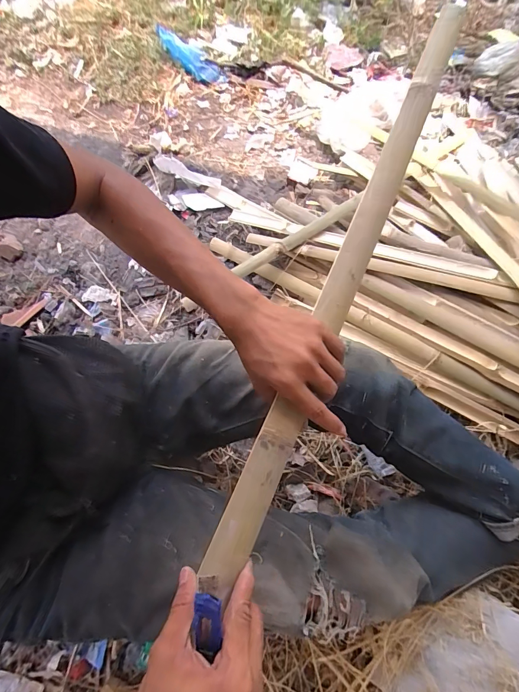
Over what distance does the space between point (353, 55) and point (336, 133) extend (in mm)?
433

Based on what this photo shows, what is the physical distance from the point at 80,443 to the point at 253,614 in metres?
0.243

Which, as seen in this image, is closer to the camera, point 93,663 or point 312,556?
point 312,556

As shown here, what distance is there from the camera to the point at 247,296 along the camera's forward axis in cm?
36.8

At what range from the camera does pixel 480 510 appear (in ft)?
1.771

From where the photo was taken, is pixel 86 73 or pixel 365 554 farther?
pixel 86 73

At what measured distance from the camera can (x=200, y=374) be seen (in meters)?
0.505

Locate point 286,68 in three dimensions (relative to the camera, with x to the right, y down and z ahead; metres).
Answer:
(0.090, -0.922, 1.158)

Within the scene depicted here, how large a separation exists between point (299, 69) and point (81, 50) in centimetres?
70.8

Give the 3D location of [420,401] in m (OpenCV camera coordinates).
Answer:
(0.253, 0.088, 0.546)

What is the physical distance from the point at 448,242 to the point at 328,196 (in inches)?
13.73

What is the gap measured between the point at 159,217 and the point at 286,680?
0.695m

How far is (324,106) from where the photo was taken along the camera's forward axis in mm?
1121

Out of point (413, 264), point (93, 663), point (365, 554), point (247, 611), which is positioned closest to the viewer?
point (247, 611)

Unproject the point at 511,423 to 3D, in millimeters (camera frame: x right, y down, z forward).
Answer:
(499, 153, 689)

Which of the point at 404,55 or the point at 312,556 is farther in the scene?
the point at 404,55

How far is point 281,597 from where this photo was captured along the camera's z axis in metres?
0.400

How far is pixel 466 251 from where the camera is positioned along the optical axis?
0.807 m

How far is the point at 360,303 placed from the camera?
79.8cm

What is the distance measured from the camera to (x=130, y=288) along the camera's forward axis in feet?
2.839

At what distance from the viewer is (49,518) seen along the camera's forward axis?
0.379 metres

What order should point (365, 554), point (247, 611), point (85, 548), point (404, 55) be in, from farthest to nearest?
point (404, 55) → point (365, 554) → point (85, 548) → point (247, 611)

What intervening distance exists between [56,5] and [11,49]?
235 millimetres
